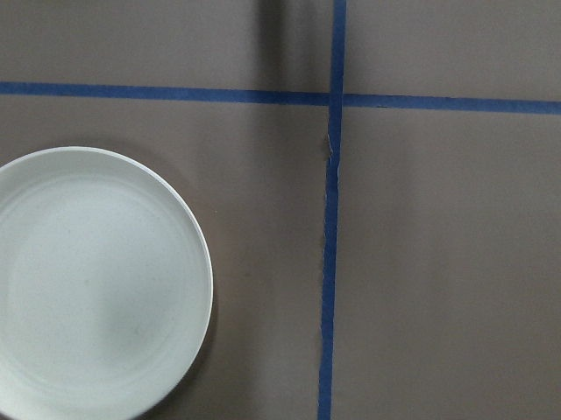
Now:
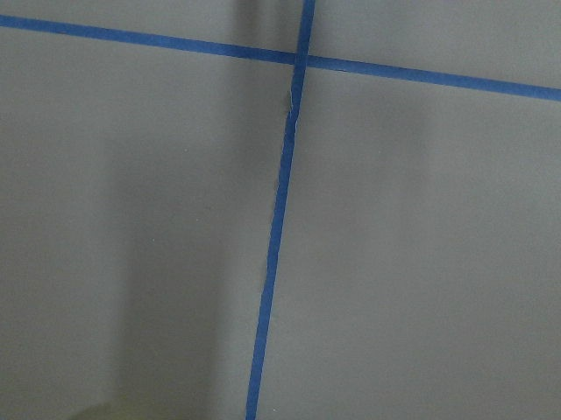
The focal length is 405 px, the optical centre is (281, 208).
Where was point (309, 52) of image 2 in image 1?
[344, 91]
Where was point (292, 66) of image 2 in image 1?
[327, 108]
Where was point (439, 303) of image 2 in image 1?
[524, 359]
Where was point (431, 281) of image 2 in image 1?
[512, 334]
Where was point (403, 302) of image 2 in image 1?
[483, 362]
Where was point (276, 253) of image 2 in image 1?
[331, 320]
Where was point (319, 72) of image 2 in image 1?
[355, 111]
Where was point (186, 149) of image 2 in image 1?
[216, 211]
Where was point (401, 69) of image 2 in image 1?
[449, 99]
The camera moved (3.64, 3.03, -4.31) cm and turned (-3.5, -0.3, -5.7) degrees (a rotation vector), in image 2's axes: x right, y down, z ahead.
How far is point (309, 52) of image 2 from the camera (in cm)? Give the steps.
In image 1: (344, 91)
Lens distortion: small
Without the rotation = (344, 91) rotated by (3.5, 0.3, 5.7) degrees = (360, 71)
Disparity in x = 360 - 309 = 51 px
Pixels from centre = 360 - 281 = 79 px
Depth = (focal length * move right - pixels from centre * move ahead) / disparity = (405 * 3.64 - 79 * (-4.31)) / 51 = (1474.2 - (-340.49)) / 51 = 1814.69 / 51 = 35.6 cm
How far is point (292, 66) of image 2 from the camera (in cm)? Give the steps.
In image 1: (327, 108)
Lens distortion: small
Without the rotation = (327, 108) rotated by (3.5, 0.3, 5.7) degrees = (341, 87)
Disparity in x = 341 - 292 = 49 px
Pixels from centre = 341 - 281 = 60 px
Depth = (focal length * move right - pixels from centre * move ahead) / disparity = (405 * 3.64 - 60 * (-4.31)) / 49 = (1474.2 - (-258.6)) / 49 = 1732.8 / 49 = 35.4 cm
